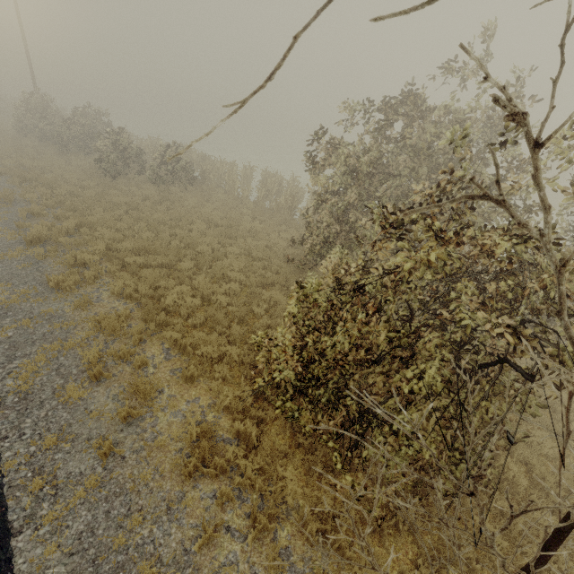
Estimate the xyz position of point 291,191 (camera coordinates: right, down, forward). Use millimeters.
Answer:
(250, -5923, 17797)

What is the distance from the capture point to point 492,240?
3793 millimetres

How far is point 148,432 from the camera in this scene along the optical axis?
5590 millimetres

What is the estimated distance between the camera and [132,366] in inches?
269

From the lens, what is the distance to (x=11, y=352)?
666 cm

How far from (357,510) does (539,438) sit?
498 centimetres

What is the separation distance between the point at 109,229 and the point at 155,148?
14855 millimetres

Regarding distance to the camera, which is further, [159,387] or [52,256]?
[52,256]

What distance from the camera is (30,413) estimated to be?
5574 mm

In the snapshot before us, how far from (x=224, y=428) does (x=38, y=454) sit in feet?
10.5

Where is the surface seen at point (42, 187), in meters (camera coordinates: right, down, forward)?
(-12.13, -4.92, 14.24)

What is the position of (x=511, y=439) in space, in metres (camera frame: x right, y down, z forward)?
(1.81, 1.24, 2.32)

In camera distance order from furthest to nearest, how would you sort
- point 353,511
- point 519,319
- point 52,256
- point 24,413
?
point 52,256, point 24,413, point 353,511, point 519,319

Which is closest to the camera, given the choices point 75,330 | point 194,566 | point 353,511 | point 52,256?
point 194,566

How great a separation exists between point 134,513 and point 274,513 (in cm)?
221

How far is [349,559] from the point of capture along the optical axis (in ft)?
14.6

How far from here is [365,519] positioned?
4961 mm

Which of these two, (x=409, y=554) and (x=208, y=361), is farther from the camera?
(x=208, y=361)

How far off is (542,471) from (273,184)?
56.9ft

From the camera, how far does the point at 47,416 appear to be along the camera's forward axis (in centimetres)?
558

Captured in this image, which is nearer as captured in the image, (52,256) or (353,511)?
(353,511)
